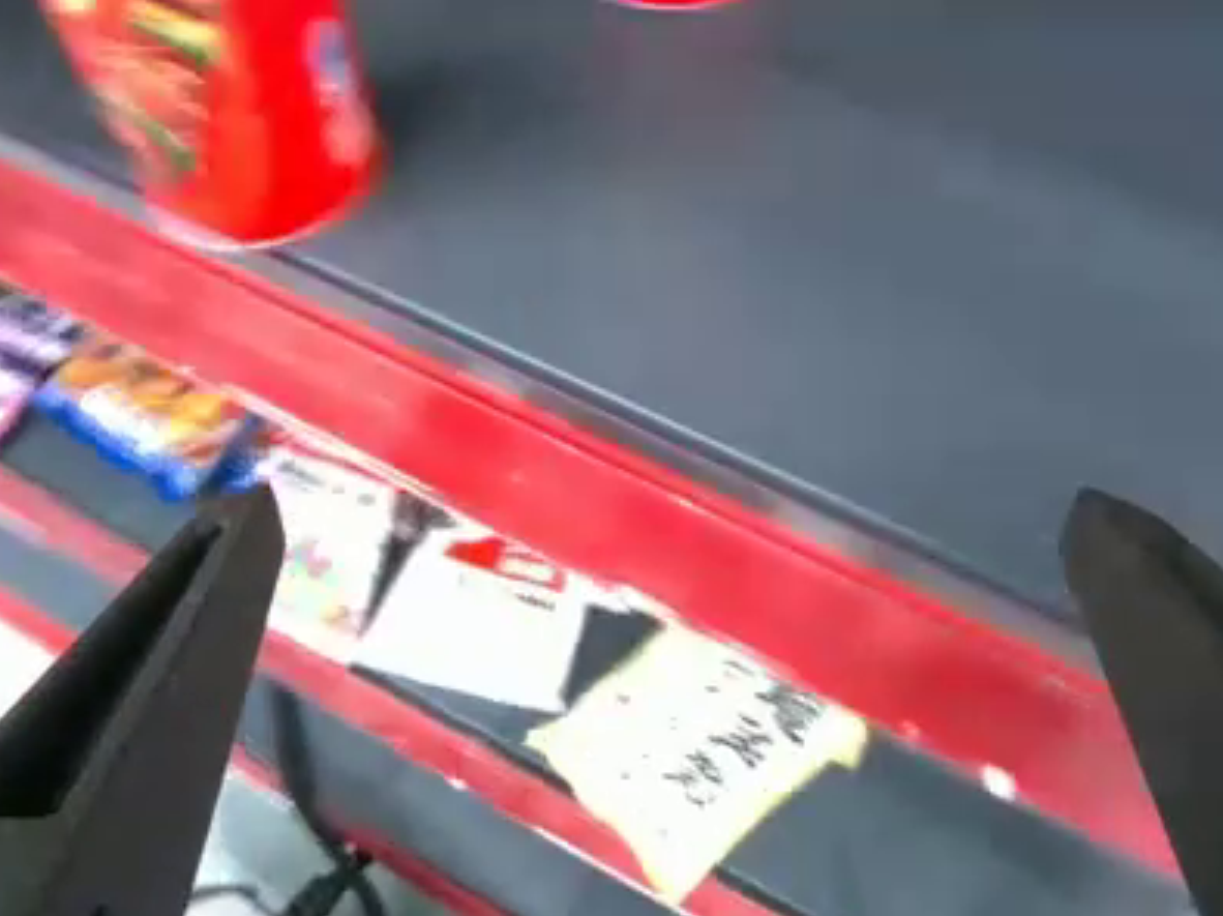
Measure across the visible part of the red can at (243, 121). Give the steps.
Real span ≈ 6.4 cm
Edge pixels: (110, 121), (374, 121)
Span in pixels = 374 − 110 = 264 px
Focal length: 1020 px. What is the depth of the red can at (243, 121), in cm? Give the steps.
Depth = focal length × real span / span in pixels = 1020 × 6.4 / 264 = 24.7 cm
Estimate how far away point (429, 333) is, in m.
0.261
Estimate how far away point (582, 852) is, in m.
0.640
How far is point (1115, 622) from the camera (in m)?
0.112
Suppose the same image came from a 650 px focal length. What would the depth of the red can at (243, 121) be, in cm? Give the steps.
Depth = focal length × real span / span in pixels = 650 × 6.4 / 264 = 15.8 cm
